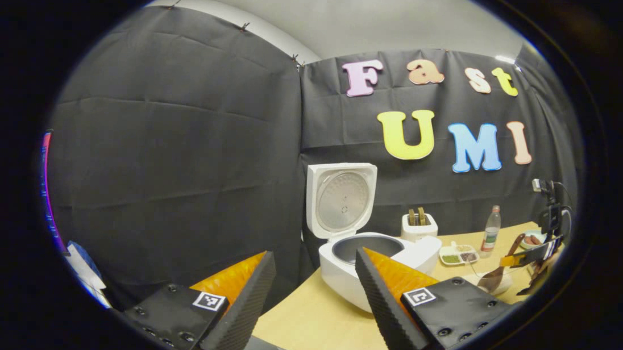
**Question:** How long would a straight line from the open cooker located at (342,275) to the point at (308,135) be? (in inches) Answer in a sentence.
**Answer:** The straight-line distance between the open cooker located at (342,275) and the point at (308,135) is 41.3 inches.

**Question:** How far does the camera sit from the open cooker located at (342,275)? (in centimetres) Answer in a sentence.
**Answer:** Measured from the camera, the open cooker located at (342,275) is 39.9 centimetres away.

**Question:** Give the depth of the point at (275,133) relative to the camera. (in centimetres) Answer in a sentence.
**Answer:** The point at (275,133) lies at roughly 108.2 centimetres from the camera.

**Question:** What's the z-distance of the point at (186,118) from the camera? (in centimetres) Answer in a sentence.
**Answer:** Along the camera's viewing axis, the point at (186,118) is 59.8 centimetres out.

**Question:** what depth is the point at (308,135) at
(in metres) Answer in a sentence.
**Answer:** Seen from the camera, the point at (308,135) lies at a depth of 1.246 metres.

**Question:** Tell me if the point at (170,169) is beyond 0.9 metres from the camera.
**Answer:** No.

